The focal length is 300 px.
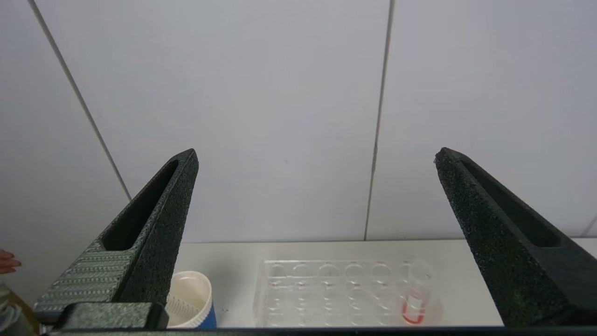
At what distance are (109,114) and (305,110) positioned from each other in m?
0.284

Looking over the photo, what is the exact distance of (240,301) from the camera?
19.17 inches

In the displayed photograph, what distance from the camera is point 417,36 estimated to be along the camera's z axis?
0.359m

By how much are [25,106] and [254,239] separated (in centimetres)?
40.9

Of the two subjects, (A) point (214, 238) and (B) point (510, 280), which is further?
(A) point (214, 238)

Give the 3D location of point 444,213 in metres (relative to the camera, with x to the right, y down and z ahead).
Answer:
(0.258, 0.083, 0.520)

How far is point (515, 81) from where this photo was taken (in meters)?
0.387

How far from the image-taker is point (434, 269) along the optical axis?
51.3 centimetres

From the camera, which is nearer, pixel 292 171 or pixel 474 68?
pixel 474 68

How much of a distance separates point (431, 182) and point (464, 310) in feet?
0.652

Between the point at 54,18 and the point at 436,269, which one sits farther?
the point at 436,269

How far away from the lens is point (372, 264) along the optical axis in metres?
0.512

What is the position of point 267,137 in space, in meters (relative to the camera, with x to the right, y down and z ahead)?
(-0.041, -0.041, 0.444)

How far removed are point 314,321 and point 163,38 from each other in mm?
441

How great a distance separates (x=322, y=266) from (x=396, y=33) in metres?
0.374

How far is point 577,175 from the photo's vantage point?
46.5 centimetres

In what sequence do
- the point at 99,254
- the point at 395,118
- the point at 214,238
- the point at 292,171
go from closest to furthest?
the point at 99,254 < the point at 395,118 < the point at 292,171 < the point at 214,238

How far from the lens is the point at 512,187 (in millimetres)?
483

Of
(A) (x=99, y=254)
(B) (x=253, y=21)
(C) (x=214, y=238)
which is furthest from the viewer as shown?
(C) (x=214, y=238)

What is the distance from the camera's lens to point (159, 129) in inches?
17.45

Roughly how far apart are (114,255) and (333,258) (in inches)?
19.30

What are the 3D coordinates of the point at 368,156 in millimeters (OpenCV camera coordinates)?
(110, -14, 456)

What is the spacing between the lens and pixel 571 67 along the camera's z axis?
37.6 cm
